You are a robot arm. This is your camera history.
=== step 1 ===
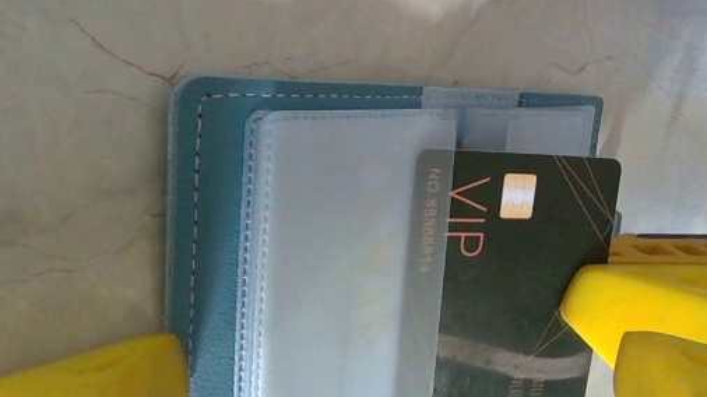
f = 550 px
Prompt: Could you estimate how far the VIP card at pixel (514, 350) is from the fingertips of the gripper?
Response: The distance from the fingertips to the VIP card at pixel (514, 350) is 5.8 centimeters.

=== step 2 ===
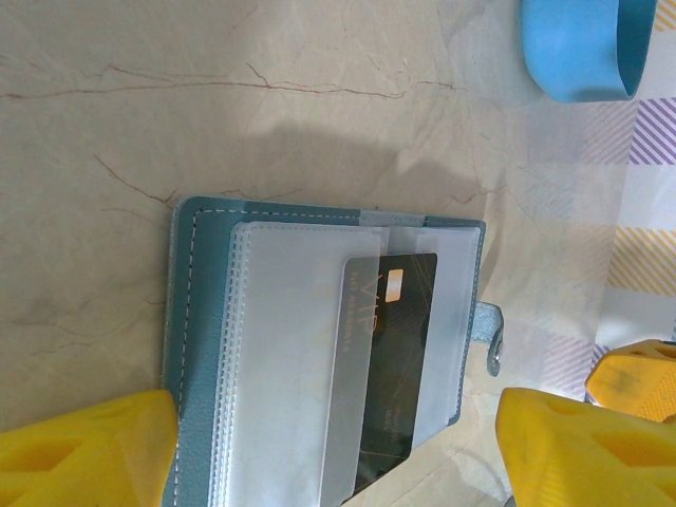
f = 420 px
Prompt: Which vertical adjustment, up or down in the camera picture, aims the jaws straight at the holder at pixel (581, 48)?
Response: Going by the hand-eye camera, the hand must shift toward the holder at pixel (581, 48) up.

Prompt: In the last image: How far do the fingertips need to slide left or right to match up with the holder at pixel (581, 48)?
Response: Measured left/right from the fingertips, the holder at pixel (581, 48) sits 11.5 centimeters to the right.

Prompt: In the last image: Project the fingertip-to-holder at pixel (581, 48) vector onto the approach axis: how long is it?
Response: The along-axis distance from the fingertips to the holder at pixel (581, 48) works out to 14.4 centimeters.

